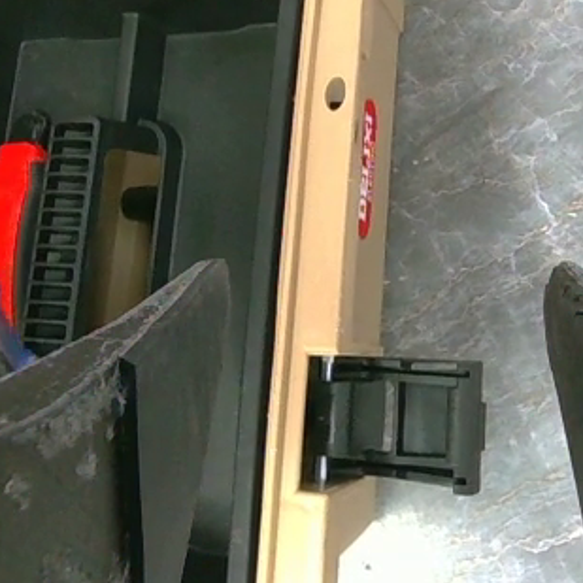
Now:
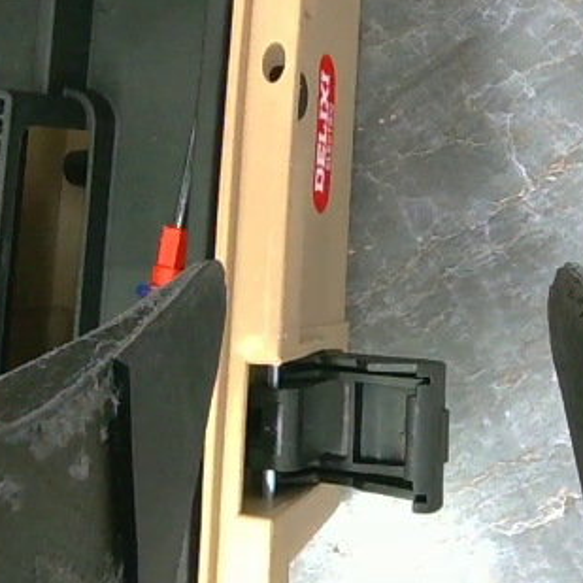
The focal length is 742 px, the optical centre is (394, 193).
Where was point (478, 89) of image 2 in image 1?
[504, 134]
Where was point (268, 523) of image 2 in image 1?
[324, 499]
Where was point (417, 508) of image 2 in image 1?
[458, 490]
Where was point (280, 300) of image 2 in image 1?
[337, 298]
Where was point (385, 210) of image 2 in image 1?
[418, 243]
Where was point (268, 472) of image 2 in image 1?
[322, 458]
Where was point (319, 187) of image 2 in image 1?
[362, 216]
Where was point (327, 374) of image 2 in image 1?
[373, 375]
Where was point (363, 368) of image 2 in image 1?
[406, 369]
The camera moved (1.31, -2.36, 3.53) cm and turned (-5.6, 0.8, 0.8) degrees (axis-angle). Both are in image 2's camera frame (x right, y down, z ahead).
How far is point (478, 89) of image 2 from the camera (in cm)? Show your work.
In image 1: (504, 134)
Lens distortion: small
Corrected for the turn = (504, 134) rotated by (5.6, -0.8, -0.8) degrees = (493, 59)
Disparity in y = 59 - 89 = -30 px
Pixels from centre = 59 - 193 = -134 px
Depth = (focal length · move down - pixels from centre · move ahead) / disparity = (742 · (-2.36) - (-134) · 3.53) / (-30) = (-1751.12 - (-473.02)) / (-30) = -1278.1 / (-30) = 42.6 cm
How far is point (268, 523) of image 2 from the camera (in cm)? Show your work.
In image 1: (324, 499)
Lens distortion: small
Corrected for the turn = (324, 499) rotated by (5.6, -0.8, -0.8) degrees = (320, 419)
Disparity in y = 419 - 523 = -104 px
Pixels from centre = 419 - 193 = 226 px
Depth = (focal length · move down - pixels from centre · move ahead) / disparity = (742 · (-2.36) - 226 · 3.53) / (-104) = (-1751.12 - 797.78) / (-104) = -2548.9 / (-104) = 24.5 cm
